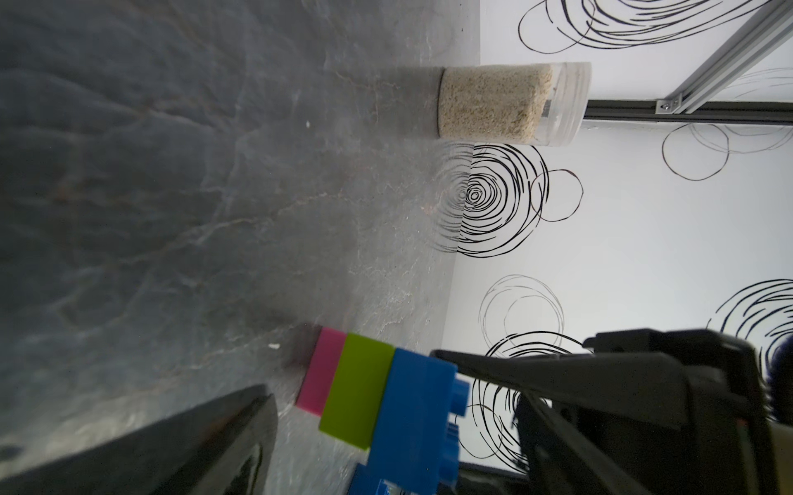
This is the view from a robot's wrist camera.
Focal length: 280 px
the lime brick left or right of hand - Left
